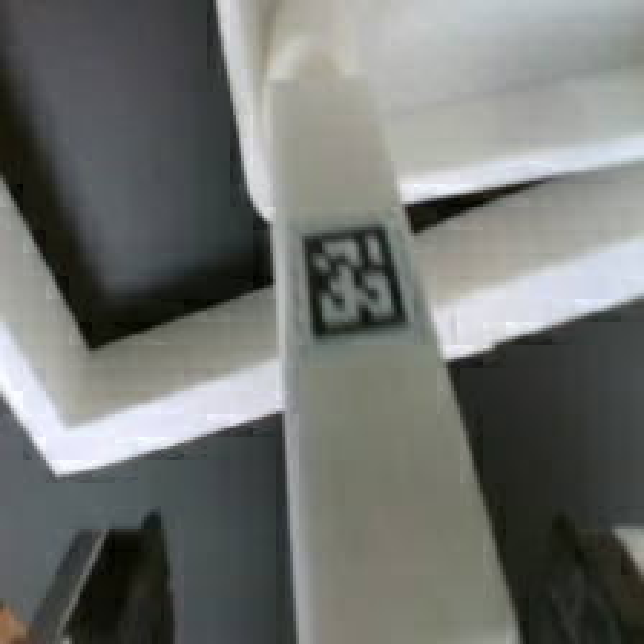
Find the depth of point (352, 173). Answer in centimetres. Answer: Relative to the camera, point (352, 173) sits at a depth of 11.7 centimeters.
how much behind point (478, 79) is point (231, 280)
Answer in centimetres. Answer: In this image, point (231, 280) is behind point (478, 79) by roughly 5.0 centimeters.
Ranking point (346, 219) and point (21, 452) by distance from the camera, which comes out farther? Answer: Comparing point (346, 219) with point (21, 452), the object at greater depth is point (21, 452).
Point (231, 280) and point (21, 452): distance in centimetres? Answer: Between point (231, 280) and point (21, 452), the distance is 16.4 centimeters.
